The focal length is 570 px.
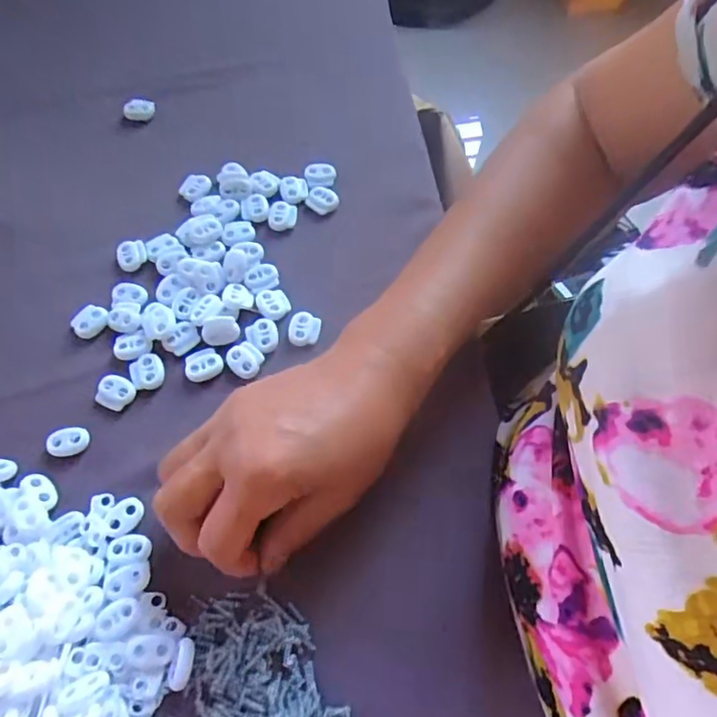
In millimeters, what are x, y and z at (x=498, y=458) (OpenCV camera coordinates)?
(77, 55, 316)

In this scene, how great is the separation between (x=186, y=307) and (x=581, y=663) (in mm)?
277

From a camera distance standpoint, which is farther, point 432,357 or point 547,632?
point 432,357

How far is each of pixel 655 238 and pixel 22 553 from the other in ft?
1.030

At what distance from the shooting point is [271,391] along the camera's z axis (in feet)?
0.916

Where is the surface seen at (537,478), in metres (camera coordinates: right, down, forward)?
(0.085, 0.057, 0.270)

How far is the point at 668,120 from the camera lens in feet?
0.978

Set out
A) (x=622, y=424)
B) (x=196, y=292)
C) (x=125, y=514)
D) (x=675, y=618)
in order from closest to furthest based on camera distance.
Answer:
(x=675, y=618) < (x=622, y=424) < (x=125, y=514) < (x=196, y=292)

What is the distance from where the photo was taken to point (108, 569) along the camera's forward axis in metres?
0.292

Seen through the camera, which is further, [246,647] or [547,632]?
[246,647]

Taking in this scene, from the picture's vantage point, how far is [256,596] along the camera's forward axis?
0.957 ft

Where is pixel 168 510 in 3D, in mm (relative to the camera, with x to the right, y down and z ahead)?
(-87, 70, 263)

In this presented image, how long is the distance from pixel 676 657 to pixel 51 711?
0.256 meters

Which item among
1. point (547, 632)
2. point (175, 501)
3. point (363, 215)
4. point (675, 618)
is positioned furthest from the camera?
point (363, 215)

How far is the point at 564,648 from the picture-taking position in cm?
22.5

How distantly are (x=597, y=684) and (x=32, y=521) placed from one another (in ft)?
0.893

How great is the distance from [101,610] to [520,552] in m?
0.203

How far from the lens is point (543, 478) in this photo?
0.269 m

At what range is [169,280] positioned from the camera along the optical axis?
36.3 centimetres

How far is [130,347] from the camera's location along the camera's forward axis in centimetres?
34.6

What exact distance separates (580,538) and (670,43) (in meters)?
0.242

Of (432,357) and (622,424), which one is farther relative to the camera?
(432,357)

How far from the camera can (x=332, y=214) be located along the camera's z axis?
397mm
